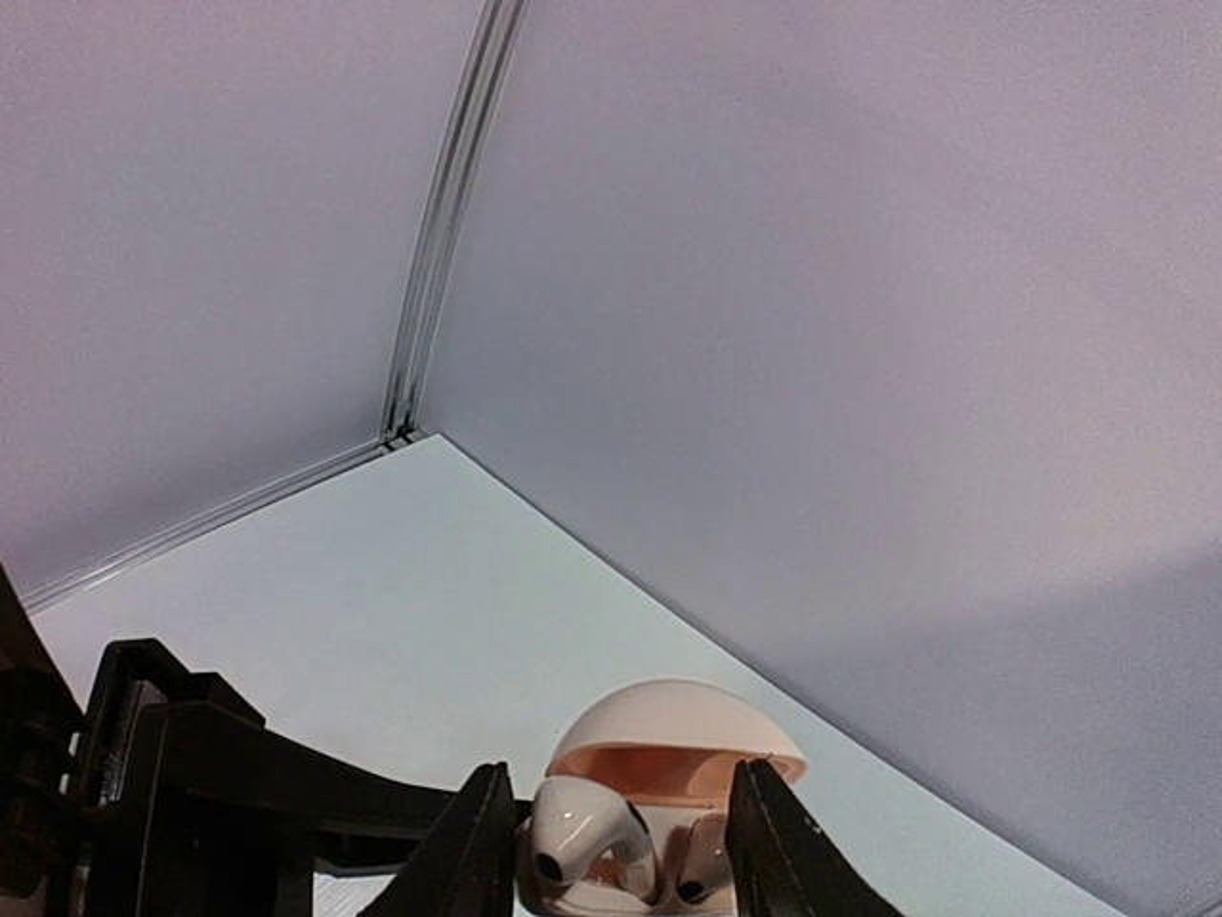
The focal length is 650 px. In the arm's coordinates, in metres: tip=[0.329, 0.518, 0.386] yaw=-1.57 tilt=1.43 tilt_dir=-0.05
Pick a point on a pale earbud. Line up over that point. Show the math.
Pale earbud: at (583, 820)
Where the gripper would land: (621, 793)
Error right in the picture ≈ -0.008 m
Error up in the picture ≈ -0.009 m
Picture right, in the arm's axes = (cos(yaw), sin(yaw)) = (cos(-1.57), sin(-1.57)) = (0.001, -1.000)
Picture up, in the arm's axes = (-sin(yaw), cos(yaw)) = (1.000, 0.001)
Move = error right · picture right + error up · picture up = -0.008 · (0.001, -1.000) + (-0.009) · (1.000, 0.001) = (-0.009, 0.008) m
Goal = tip + move = (0.329, 0.518) + (-0.009, 0.008) = (0.320, 0.526) m
Length of the move = √((-0.009)² + 0.008²) = 0.012 m
Already lined up (within 0.02 m)? 0.012 < 0.02, so yes
